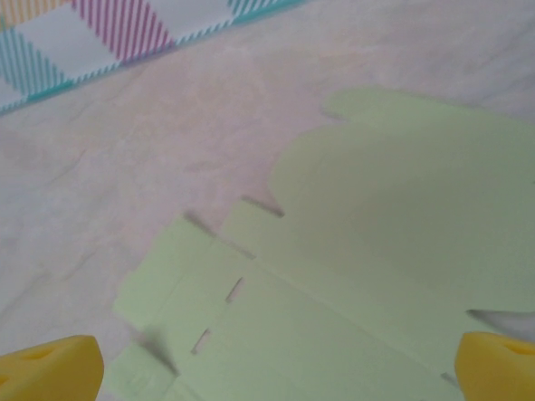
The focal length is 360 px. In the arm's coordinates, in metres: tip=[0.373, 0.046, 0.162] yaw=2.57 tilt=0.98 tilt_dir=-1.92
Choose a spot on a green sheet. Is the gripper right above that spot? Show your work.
Green sheet: at (417, 222)
Going straight down, the gripper lands at: (353, 381)
Gap right in the picture ≈ 0.056 m
Gap up in the picture ≈ 0.099 m
Picture right, in the arm's axes = (cos(yaw), sin(yaw)) = (cos(2.57), sin(2.57)) = (-0.841, 0.541)
Picture up, in the arm's axes = (-sin(yaw), cos(yaw)) = (-0.541, -0.841)
Move = gap right × picture right + gap up × picture up = 0.056 × (-0.841, 0.541) + 0.099 × (-0.541, -0.841) = (-0.101, -0.053) m
Goal = tip + move = (0.373, 0.046) + (-0.101, -0.053) = (0.272, -0.007) m
Length of the move = √((-0.101)² + (-0.053)²) = 0.114 m
Lined up (within 0.02 m)? 0.114 ≥ 0.02, so no
